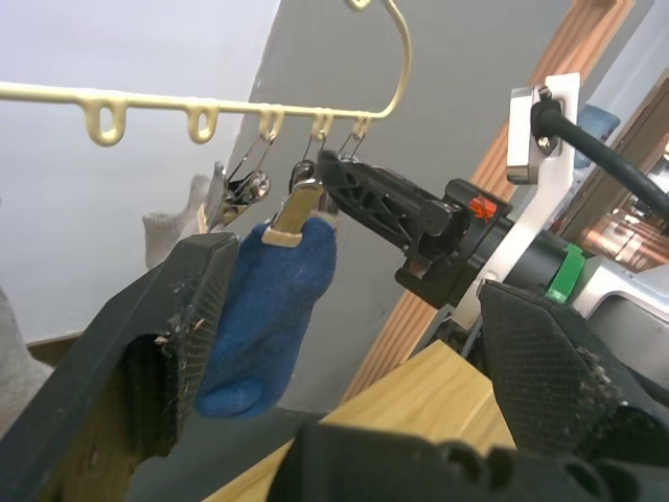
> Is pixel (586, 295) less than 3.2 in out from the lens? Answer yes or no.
No
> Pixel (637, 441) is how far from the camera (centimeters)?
Its depth is about 6.1 cm.
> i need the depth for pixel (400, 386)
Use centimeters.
The camera is 49.9 cm from pixel (400, 386).
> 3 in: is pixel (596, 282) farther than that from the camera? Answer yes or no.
Yes
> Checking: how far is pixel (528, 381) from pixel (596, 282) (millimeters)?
Best guess: 98 mm.
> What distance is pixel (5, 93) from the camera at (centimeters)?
11.1 cm or so.
